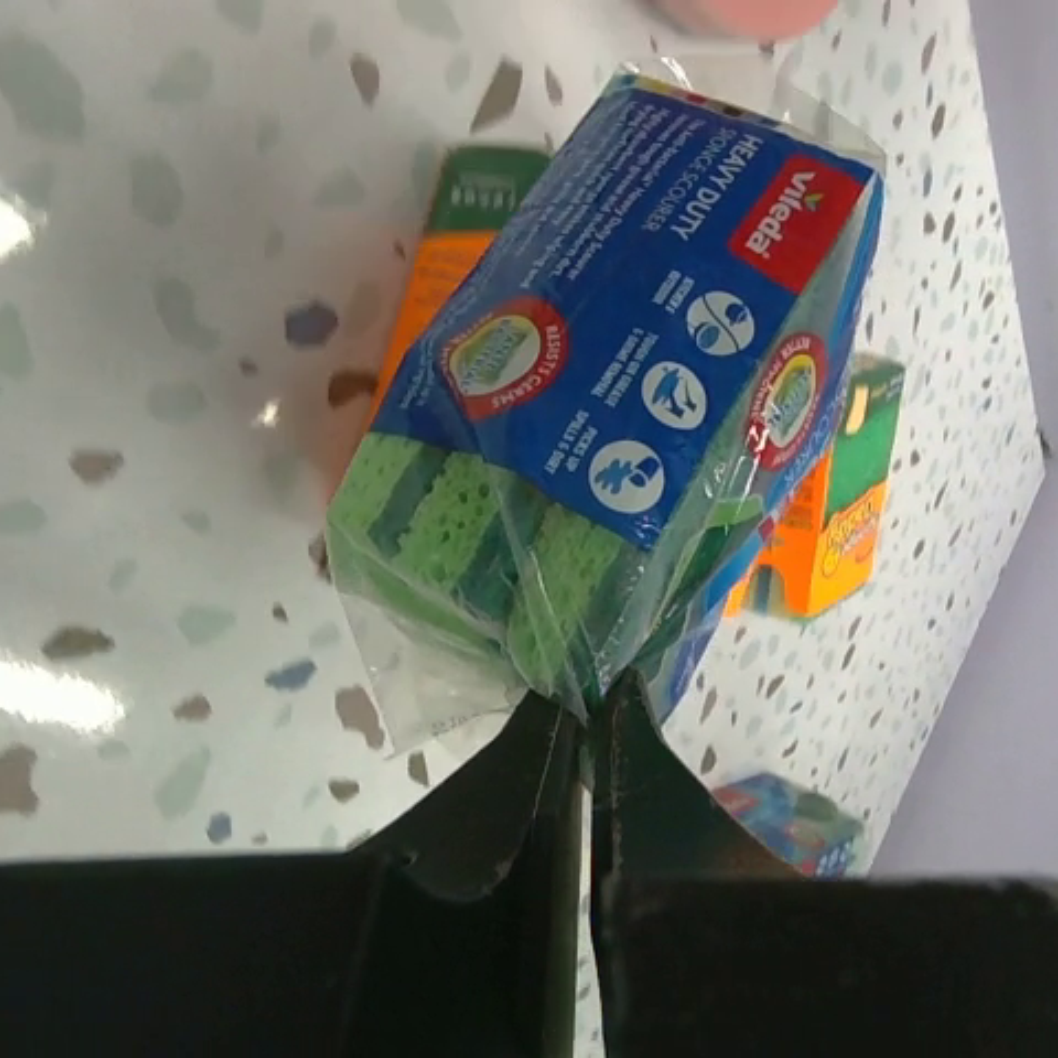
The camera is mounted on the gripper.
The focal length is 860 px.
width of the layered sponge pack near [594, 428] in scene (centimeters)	6.8
